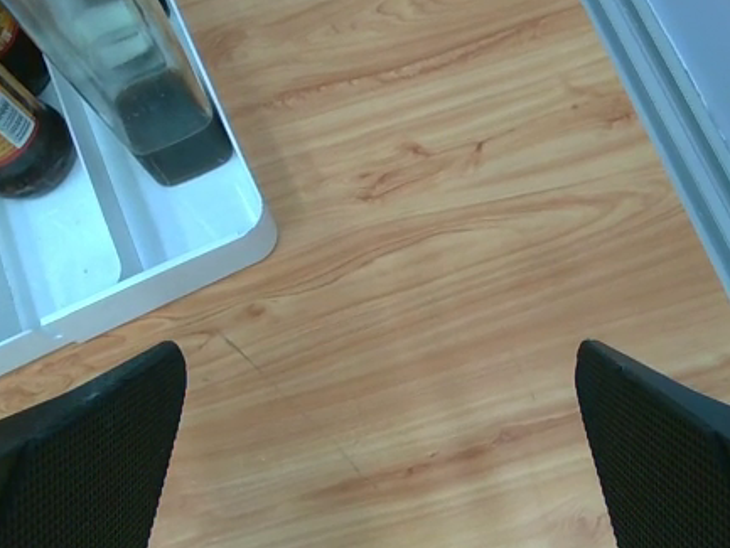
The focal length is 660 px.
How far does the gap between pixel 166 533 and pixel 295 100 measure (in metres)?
0.273

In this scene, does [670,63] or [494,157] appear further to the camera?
[670,63]

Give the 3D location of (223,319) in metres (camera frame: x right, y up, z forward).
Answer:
(-0.083, -0.027, 0.388)

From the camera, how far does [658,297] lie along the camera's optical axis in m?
0.366

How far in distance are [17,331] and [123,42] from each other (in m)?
0.192

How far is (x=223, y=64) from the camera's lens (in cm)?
44.6

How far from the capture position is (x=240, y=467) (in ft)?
1.180

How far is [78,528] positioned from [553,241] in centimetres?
32.8

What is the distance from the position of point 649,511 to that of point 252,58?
405 mm

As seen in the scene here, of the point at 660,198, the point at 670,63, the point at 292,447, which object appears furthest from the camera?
the point at 670,63

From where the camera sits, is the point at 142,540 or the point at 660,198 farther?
the point at 660,198

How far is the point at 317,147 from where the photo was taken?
419mm

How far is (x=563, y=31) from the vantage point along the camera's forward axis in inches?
16.88

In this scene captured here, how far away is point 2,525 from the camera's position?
0.266 feet

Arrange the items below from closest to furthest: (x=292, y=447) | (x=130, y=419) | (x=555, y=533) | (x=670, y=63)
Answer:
(x=130, y=419) < (x=555, y=533) < (x=292, y=447) < (x=670, y=63)

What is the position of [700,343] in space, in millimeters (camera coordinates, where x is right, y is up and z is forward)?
(187, -38, 356)

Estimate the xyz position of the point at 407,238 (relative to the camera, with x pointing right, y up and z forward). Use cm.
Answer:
(2.6, 2.1, 39.3)

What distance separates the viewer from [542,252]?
382 mm

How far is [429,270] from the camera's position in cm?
38.5

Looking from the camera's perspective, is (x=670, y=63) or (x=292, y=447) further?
(x=670, y=63)

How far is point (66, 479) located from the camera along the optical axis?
97mm

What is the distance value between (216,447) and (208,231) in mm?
129

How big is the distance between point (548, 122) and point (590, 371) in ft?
0.980
